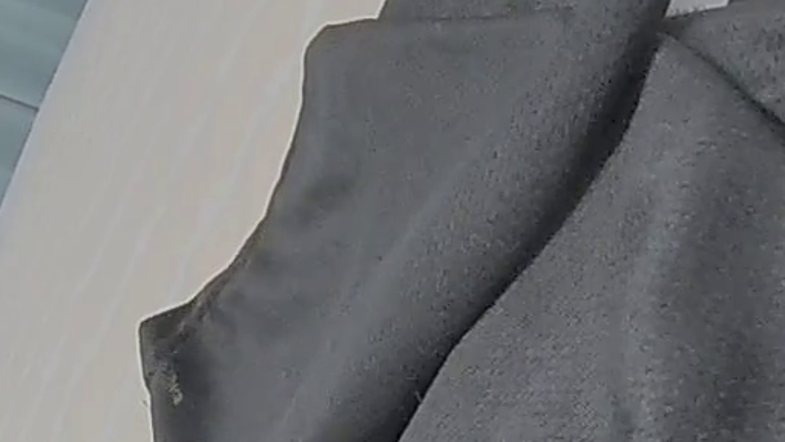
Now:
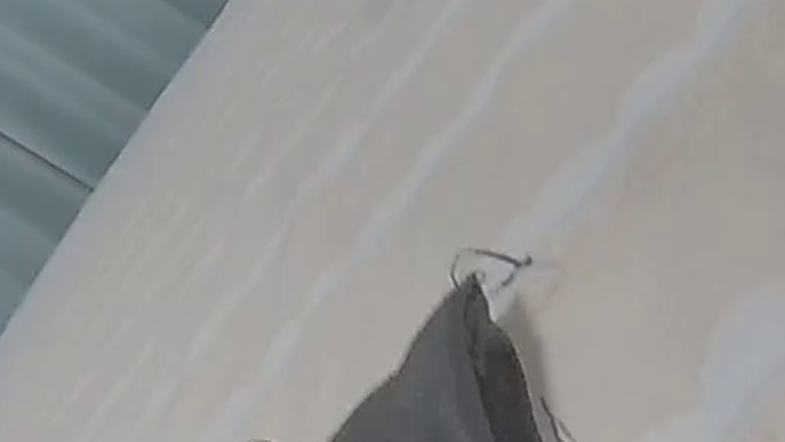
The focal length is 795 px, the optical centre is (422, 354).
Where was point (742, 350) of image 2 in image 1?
out of view
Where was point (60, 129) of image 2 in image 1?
[1, 57]
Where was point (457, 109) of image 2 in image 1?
out of view
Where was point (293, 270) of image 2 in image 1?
out of view
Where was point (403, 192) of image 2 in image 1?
out of view
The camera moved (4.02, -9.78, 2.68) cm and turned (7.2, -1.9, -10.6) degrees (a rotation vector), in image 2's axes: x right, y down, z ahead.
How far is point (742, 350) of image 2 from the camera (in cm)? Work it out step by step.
Same point in image 1: out of view, so can't triangulate
Depth: about 12.7 cm
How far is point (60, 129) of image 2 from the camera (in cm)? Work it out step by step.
Same point in image 1: (1, 57)
Lens distortion: too large to triangulate
Depth: about 152.4 cm
